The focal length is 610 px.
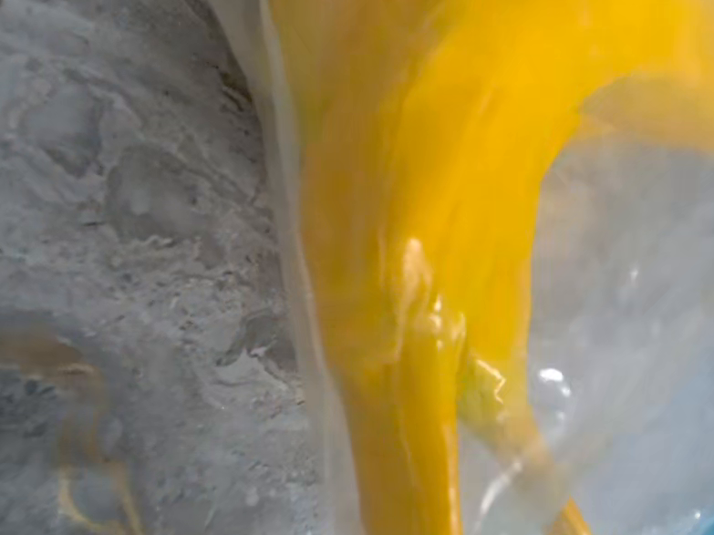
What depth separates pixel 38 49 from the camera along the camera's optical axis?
0.111 metres

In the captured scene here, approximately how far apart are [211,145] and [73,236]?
3.1 centimetres

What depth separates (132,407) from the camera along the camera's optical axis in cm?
11.7

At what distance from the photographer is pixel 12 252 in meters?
0.107

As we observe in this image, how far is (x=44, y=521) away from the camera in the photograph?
0.107 m

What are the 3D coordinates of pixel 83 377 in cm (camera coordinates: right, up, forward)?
(-4.7, -1.9, 11.2)

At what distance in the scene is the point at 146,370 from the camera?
0.118 m

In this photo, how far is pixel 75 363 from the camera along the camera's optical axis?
111 mm

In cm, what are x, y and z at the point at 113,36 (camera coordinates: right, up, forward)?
(-4.2, 3.7, 11.8)

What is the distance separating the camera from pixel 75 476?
4.33 inches

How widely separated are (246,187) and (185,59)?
0.024 metres

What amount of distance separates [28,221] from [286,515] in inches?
2.94

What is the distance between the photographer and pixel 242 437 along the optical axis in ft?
0.425

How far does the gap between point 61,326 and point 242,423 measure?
3.9cm
